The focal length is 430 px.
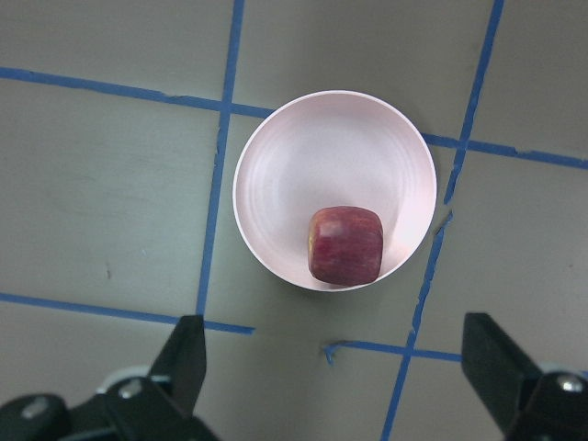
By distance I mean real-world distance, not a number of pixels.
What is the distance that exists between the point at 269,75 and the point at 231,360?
313 millimetres

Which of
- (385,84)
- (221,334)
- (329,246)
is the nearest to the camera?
(329,246)

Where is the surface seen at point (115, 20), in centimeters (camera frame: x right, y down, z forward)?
(-17.2, -18.4, 39.7)

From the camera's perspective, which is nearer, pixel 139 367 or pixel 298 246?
pixel 298 246

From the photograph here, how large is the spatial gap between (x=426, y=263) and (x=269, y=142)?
0.211m

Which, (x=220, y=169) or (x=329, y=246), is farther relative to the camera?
(x=220, y=169)

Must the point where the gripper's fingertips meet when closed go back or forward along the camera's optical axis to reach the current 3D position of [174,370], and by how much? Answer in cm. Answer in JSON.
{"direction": "back", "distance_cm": 4.7}

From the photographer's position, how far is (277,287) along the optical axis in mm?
468

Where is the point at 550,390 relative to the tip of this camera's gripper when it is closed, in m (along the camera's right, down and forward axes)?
(0.045, 0.000, -0.063)

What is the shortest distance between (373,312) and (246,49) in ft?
0.998

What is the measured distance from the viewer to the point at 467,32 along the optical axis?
404 mm

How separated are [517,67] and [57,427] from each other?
0.455m

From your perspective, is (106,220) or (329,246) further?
(106,220)

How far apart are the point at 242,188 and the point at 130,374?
0.852ft

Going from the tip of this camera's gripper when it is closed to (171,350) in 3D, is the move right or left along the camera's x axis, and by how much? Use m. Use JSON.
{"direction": "left", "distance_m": 0.047}

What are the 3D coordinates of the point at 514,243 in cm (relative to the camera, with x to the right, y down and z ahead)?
(22.8, 2.6, 45.9)

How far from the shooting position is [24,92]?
1.351ft

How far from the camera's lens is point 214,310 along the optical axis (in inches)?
18.64

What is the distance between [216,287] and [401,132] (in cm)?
25.1

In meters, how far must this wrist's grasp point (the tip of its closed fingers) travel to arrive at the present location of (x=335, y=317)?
0.328

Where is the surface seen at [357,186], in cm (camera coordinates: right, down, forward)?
(5.7, -3.2, 43.6)

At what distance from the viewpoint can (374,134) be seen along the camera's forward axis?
420 mm

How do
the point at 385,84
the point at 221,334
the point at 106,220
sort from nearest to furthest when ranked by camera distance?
the point at 385,84
the point at 106,220
the point at 221,334

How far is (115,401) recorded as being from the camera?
0.309 ft

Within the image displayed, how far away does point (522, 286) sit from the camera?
0.472 m

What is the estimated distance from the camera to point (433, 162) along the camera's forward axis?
1.427 feet

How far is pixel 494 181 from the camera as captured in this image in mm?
441
